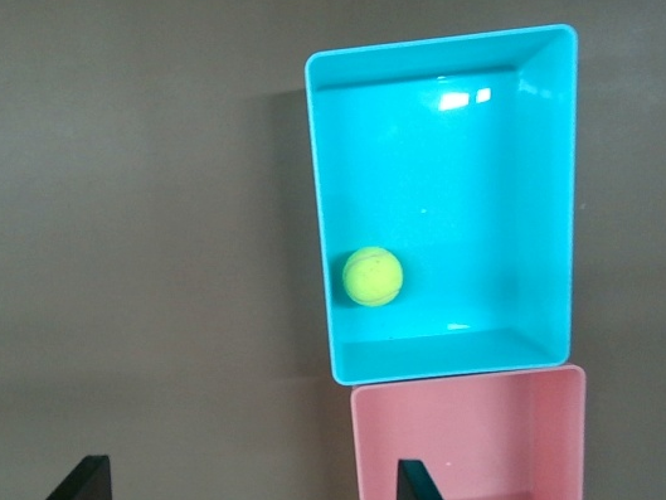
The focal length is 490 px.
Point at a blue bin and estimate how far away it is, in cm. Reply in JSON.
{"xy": [445, 136], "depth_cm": 54.3}
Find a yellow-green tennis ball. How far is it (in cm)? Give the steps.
Location: (372, 271)
Edges: (343, 277), (402, 277)
Apparent span = 402 − 343 = 59 px
True span ≈ 6.4 cm
Distance from the camera = focal length × true span / apparent span = 490 × 6.4 / 59 = 53.2 cm
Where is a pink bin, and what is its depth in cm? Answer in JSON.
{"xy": [497, 436], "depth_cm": 61.8}
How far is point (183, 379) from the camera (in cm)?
61.3
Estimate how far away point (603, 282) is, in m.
0.573
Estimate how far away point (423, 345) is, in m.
0.567
